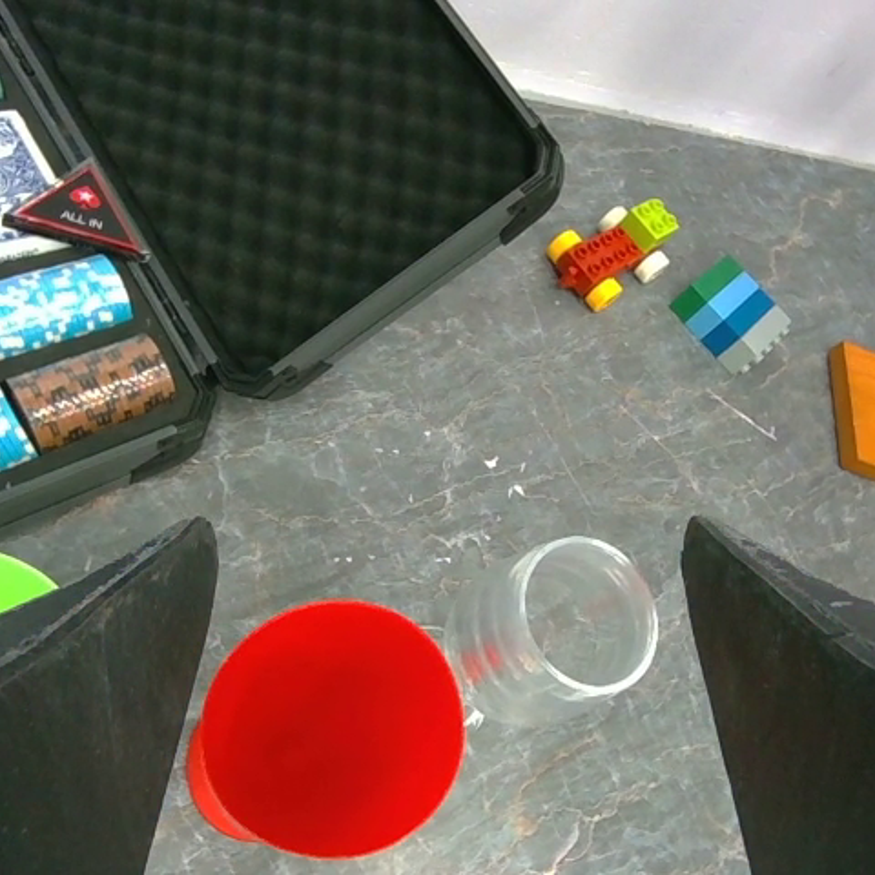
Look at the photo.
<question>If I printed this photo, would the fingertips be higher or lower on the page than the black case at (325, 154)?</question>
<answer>lower</answer>
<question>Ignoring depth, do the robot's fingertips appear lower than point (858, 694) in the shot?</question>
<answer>no</answer>
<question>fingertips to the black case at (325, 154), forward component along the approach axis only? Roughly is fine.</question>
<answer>313 mm</answer>
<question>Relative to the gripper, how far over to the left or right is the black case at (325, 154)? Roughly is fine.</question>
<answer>left: 72 mm</answer>
